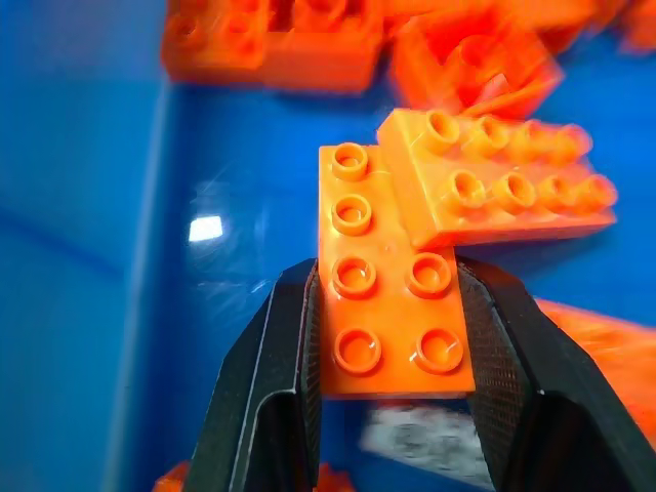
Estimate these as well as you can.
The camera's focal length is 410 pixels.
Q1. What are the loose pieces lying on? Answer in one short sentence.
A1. They are lying in a shiny blue plastic container.

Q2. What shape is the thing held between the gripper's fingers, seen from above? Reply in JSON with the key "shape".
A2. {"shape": "rectangle"}

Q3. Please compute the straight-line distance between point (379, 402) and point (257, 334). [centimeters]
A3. 3.5 centimetres

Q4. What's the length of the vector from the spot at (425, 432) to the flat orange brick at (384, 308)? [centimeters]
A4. 2.8 centimetres

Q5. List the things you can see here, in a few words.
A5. Orange toy bricks, a pale brick, black gripper fingers, a blue container

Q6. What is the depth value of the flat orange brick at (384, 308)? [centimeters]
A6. 8.9 centimetres

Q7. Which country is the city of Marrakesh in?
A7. Morocco

